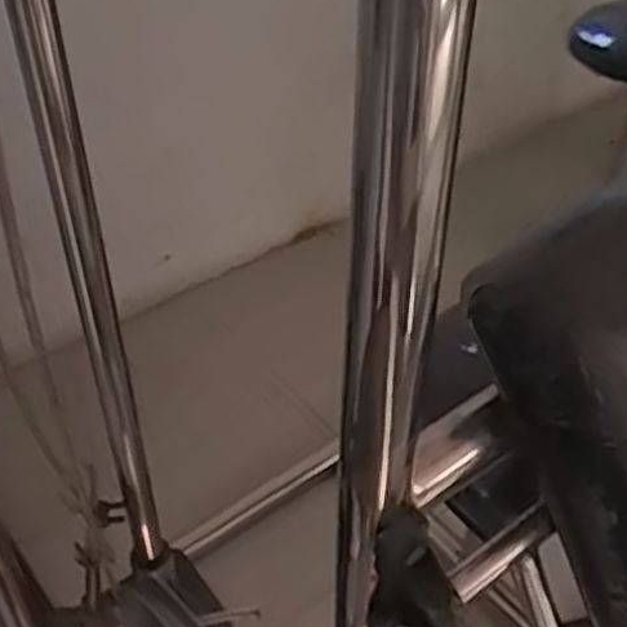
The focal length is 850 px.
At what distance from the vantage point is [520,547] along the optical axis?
0.65 metres

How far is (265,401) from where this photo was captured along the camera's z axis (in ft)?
6.14

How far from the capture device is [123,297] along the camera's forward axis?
191.3cm

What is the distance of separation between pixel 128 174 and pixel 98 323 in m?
0.92

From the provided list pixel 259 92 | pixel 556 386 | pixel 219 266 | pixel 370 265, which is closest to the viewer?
pixel 370 265

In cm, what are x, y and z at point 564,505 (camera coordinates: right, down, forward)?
(19.4, 14.8, 67.4)

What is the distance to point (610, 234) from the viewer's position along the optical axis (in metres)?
0.71

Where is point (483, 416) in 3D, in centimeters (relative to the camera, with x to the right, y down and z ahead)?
(12.9, 7.8, 65.9)

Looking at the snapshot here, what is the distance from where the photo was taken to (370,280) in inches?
18.29

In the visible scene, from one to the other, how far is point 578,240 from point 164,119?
2.959 ft

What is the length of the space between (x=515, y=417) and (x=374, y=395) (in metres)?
0.16

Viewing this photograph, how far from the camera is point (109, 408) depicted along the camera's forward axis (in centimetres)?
67.1

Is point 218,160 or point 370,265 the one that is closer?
point 370,265

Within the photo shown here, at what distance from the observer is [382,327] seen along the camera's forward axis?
0.49 m

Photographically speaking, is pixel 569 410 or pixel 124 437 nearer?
pixel 569 410

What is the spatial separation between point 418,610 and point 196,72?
1.01 metres

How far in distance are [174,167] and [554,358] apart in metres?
1.12

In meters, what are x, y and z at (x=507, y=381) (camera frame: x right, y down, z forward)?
(0.140, 0.049, 0.623)

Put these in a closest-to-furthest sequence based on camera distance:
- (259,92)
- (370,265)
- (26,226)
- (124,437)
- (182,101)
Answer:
(370,265)
(26,226)
(124,437)
(182,101)
(259,92)

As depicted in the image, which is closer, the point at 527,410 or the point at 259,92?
the point at 527,410

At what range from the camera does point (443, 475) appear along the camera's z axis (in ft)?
2.07

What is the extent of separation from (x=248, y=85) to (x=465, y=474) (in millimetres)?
1067

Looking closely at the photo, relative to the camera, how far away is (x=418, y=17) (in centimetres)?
36.1
